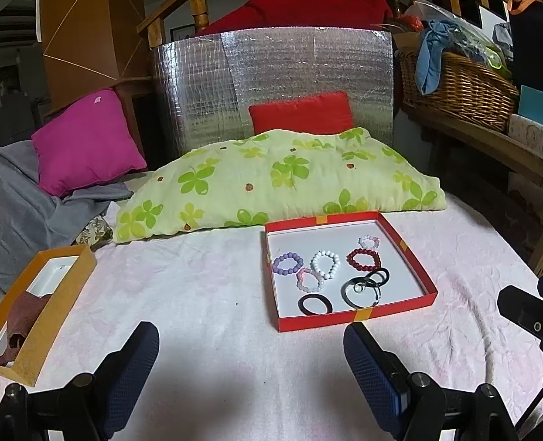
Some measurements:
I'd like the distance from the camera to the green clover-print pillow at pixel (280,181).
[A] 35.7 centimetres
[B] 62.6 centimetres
[B]
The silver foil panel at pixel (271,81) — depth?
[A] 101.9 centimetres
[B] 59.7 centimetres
[A]
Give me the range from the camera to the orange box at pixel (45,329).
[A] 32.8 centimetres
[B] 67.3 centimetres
[A]
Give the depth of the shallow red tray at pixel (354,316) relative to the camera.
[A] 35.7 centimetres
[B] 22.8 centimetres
[A]
